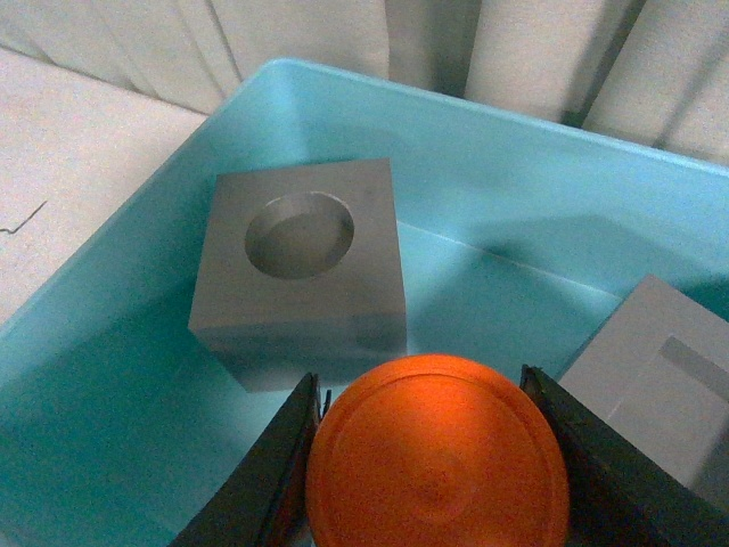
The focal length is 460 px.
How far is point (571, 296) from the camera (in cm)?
27.7
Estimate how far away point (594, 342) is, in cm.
17.7
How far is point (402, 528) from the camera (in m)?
0.076
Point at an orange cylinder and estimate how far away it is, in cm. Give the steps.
Position in the image: (440, 456)
Endpoints: (311, 450), (559, 450)
Size in pixels = 559 − 311 = 248 px
True size ≈ 4.3 cm
Distance from the camera = focal length × true size ÷ size in pixels = 460 × 4.3 ÷ 248 = 8.0 cm
